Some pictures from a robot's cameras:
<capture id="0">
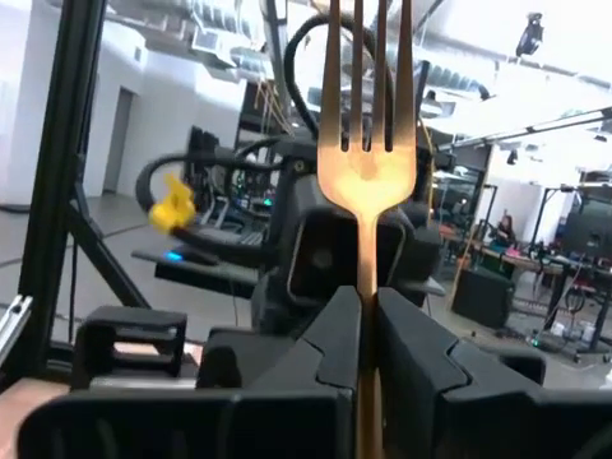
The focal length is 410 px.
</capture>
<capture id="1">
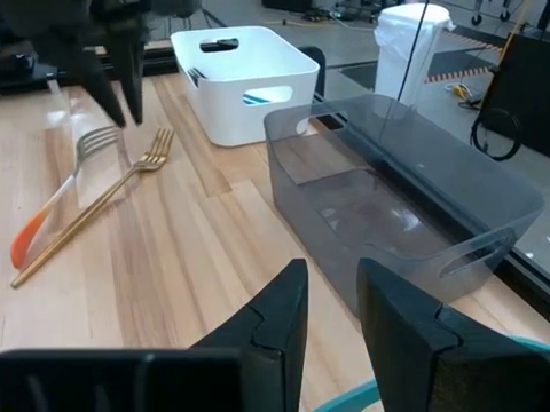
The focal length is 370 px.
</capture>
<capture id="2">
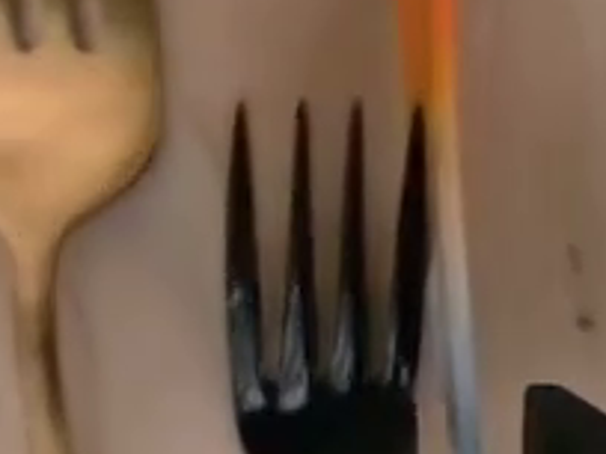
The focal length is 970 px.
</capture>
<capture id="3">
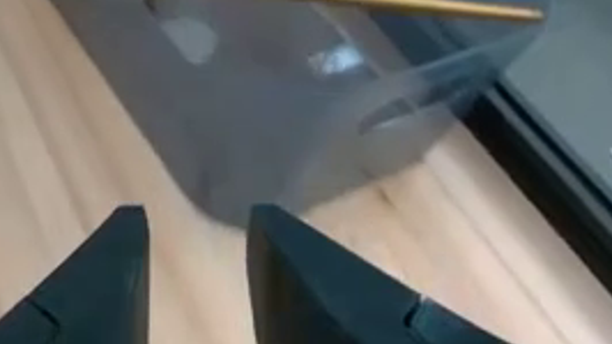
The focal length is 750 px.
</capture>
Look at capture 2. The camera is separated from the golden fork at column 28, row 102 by 0.10 meters.
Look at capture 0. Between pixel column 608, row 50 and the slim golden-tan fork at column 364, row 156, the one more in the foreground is the slim golden-tan fork at column 364, row 156.
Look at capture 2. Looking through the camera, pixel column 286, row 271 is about 0.11 meters away.
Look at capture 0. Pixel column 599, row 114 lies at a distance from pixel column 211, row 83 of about 4.34 meters.
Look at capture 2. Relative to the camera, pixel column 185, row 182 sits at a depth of 0.11 meters.
